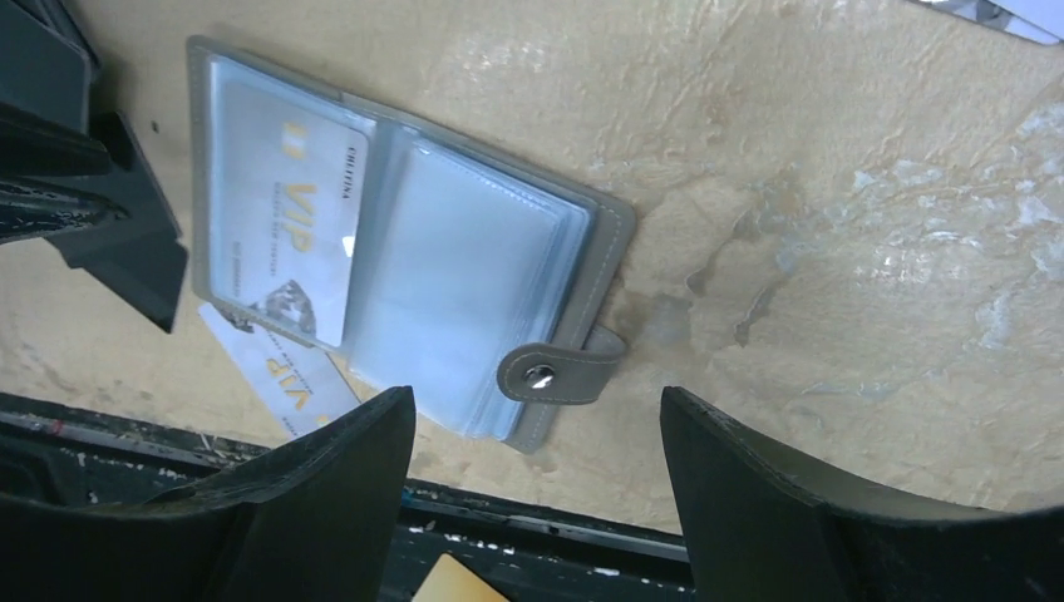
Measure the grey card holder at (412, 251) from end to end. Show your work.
Physical size ≈ 17.1 cm
Edge pixels: (195, 173), (623, 352)
Size in pixels = √((623 − 195)² + (352 − 173)²) = 464 px
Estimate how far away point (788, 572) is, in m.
0.069
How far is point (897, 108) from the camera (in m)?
0.133
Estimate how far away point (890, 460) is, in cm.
16.8
